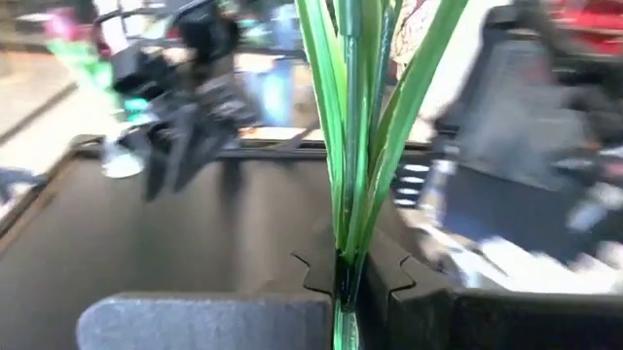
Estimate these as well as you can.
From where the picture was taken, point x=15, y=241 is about 20.6 inches away.
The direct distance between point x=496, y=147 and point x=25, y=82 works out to 169.1 inches.
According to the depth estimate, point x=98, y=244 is 21.3 inches from the camera.
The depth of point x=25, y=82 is 127.0 inches.
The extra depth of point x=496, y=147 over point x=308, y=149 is 21.9 inches.
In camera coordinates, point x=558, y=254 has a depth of 44.4 inches.
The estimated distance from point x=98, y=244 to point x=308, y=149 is 20.7 inches.
